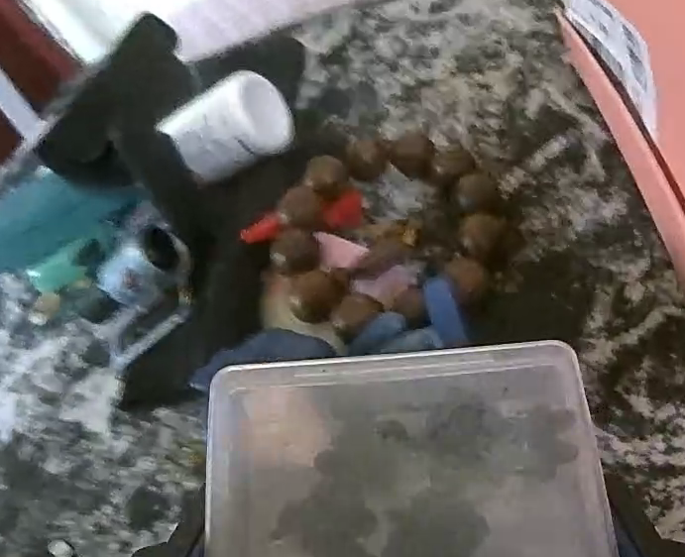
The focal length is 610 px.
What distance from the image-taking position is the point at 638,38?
0.512 ft

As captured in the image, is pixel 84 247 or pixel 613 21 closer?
pixel 613 21

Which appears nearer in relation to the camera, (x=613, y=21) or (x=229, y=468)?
(x=229, y=468)

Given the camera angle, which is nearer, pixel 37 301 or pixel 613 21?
pixel 613 21

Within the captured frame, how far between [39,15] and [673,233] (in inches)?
41.00

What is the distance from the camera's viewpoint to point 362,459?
97 millimetres

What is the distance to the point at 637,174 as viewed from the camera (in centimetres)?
21.0

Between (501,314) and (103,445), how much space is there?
0.664 feet

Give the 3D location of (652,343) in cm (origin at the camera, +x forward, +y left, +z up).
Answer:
(18.2, -10.2, -2.0)

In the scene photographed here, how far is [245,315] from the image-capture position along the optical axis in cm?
25.8

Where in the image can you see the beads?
(398, 232)

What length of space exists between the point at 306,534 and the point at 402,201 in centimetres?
19.8

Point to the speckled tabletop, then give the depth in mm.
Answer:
(53,451), 301 mm

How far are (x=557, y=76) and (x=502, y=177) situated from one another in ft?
0.225

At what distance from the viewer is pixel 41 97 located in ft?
3.172

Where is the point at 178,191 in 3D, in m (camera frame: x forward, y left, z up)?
(0.284, 0.079, 0.042)

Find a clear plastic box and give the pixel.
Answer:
(407, 491)

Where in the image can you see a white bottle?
(229, 118)

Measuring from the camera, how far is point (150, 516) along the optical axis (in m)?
0.241

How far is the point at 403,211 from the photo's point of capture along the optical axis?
0.269 m

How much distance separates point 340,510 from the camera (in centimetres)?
9.4
